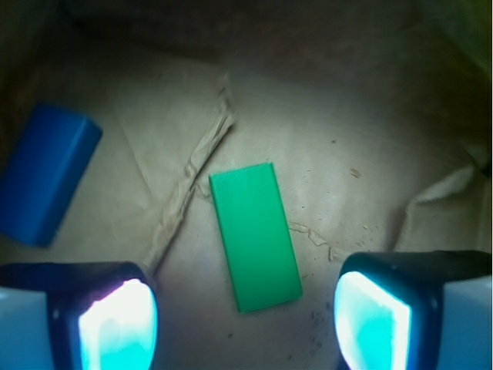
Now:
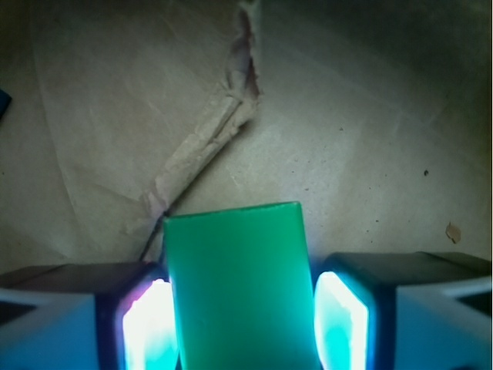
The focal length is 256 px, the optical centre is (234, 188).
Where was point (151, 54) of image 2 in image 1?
[177, 100]
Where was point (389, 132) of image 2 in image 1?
[308, 123]
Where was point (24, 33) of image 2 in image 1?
[103, 94]
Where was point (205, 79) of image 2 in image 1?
[207, 109]
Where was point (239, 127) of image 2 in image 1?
[227, 128]
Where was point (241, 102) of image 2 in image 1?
[226, 117]
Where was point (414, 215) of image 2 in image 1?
[329, 165]
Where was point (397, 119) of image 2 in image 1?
[312, 115]
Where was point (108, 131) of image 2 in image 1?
[162, 141]
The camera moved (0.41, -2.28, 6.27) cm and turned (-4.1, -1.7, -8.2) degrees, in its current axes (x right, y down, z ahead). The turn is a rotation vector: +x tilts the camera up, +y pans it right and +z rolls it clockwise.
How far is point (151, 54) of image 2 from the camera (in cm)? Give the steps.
In image 1: (177, 100)
Lens distortion: small
With the camera's turn undone = (177, 100) rotated by (4.1, 1.7, 8.2) degrees = (198, 73)
Parallax in x = 198 - 151 = 47 px
Pixels from centre = 198 - 234 = -36 px
Depth = (focal length * move right - pixels from centre * move ahead) / parallax = (256 * 0.41 - (-36) * 6.27) / 47 = (104.96 - (-225.72)) / 47 = 330.68 / 47 = 7.0 cm
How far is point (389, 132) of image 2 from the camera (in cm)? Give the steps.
In image 1: (308, 123)
Lens distortion: too large to triangulate
Estimated depth: about 7.5 cm
